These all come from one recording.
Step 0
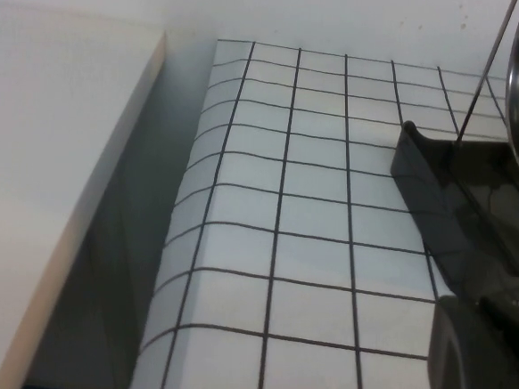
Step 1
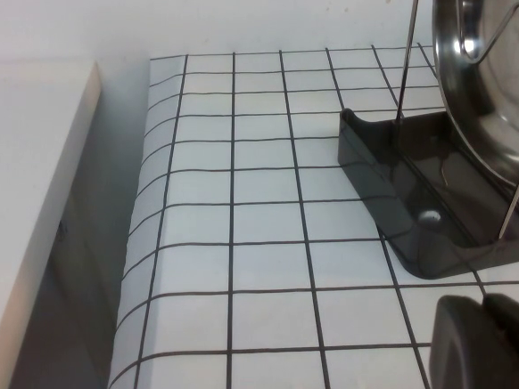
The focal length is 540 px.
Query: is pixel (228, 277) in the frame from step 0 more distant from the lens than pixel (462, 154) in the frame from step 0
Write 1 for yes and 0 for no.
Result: 0
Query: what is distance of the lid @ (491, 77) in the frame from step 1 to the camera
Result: Estimated at 41.7 cm.
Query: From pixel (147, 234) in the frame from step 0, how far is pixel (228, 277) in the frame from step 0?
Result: 51.3 cm or so.
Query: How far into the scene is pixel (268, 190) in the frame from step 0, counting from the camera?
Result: Roughly 43.1 cm.
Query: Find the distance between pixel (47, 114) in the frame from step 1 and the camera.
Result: It's about 53.9 cm away.
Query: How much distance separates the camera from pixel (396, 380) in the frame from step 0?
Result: That's 30.6 cm.
